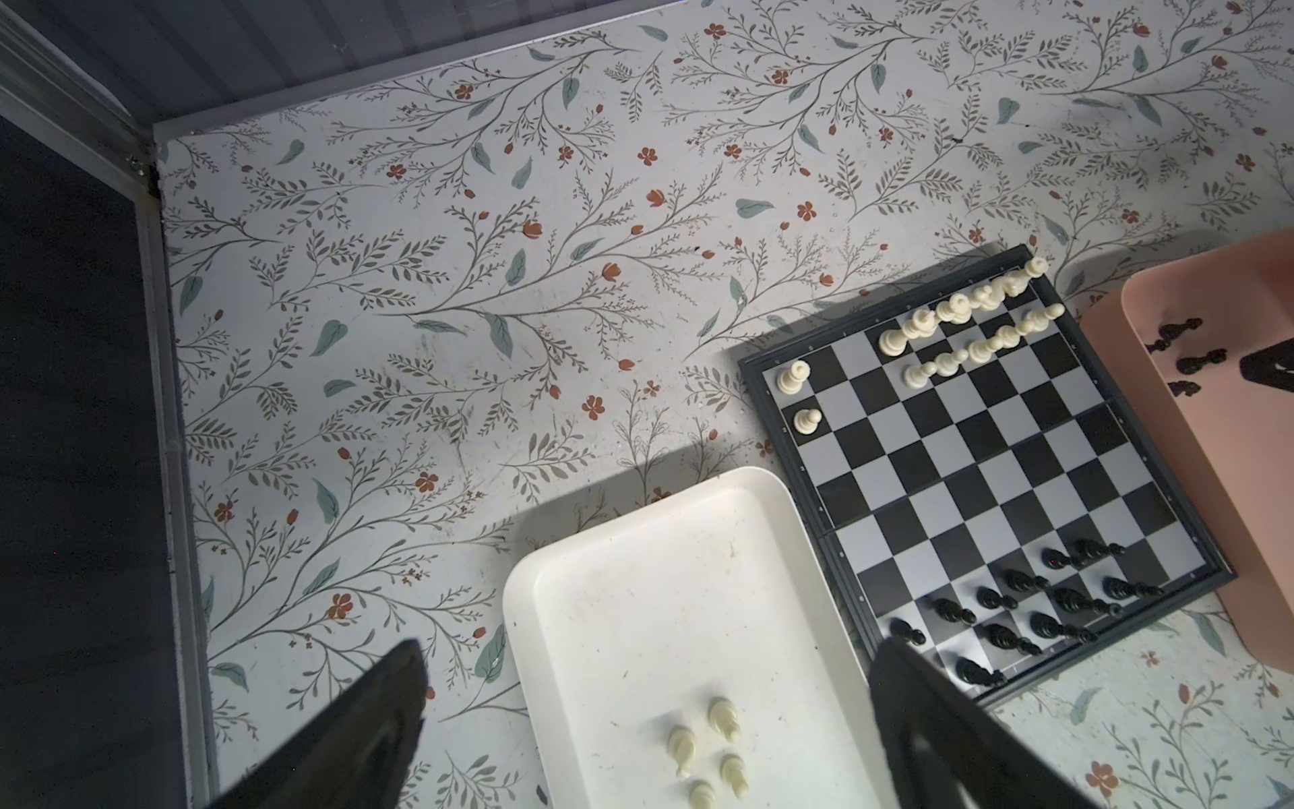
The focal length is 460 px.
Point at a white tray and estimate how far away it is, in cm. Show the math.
Position in the image: (676, 608)
Edge pixels: (530, 714), (844, 631)
Apparent span = sqrt((844 - 530)**2 + (714 - 631)**2) = 325 px
Physical span ~ 19.3 cm
Distance from the camera = focal length * physical span / apparent span = 460 * 19.3 / 325 = 27.3 cm
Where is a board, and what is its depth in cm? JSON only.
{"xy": [959, 476], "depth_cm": 31.0}
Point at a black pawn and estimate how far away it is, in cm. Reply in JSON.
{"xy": [991, 599], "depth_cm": 29.0}
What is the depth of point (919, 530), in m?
0.301
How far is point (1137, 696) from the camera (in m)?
0.299
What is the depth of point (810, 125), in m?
0.403
